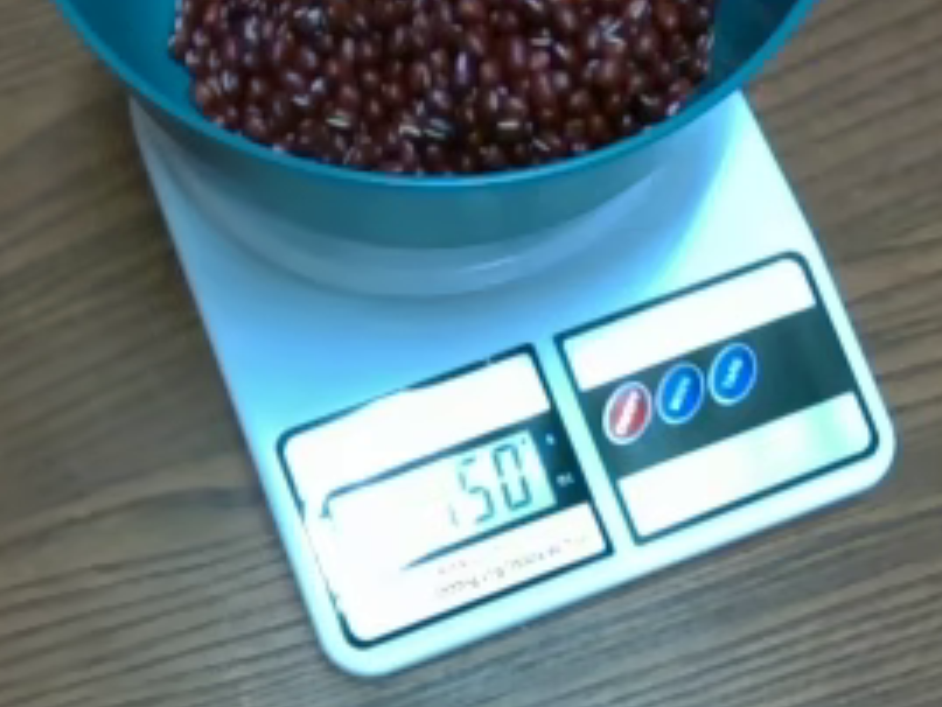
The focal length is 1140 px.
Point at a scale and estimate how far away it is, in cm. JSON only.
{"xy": [562, 404], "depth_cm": 28.1}
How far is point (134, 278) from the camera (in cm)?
30.8
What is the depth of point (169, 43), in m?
0.272
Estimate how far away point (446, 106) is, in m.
0.255
